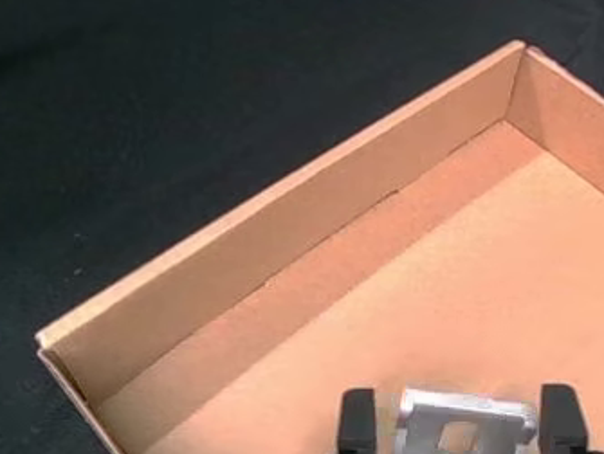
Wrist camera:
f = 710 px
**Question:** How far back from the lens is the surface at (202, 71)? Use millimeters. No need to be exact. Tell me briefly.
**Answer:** Maybe 315 mm.

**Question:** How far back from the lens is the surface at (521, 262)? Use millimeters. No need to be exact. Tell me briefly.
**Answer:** Maybe 254 mm.

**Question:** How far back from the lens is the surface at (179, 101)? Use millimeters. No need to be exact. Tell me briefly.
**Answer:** Maybe 303 mm.

